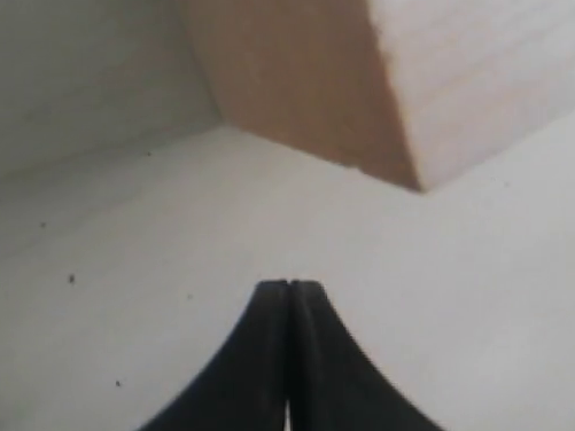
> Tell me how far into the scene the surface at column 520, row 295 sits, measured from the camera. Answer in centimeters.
About 20.8 centimeters from the camera.
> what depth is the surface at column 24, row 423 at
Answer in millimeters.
Estimated at 142 millimeters.
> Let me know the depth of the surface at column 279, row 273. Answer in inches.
6.4 inches.
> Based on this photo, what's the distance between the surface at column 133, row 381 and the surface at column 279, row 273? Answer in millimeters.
The distance is about 47 millimeters.
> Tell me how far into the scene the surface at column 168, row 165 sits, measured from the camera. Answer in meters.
0.140 meters, roughly.
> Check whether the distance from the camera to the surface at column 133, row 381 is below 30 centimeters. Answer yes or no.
Yes.
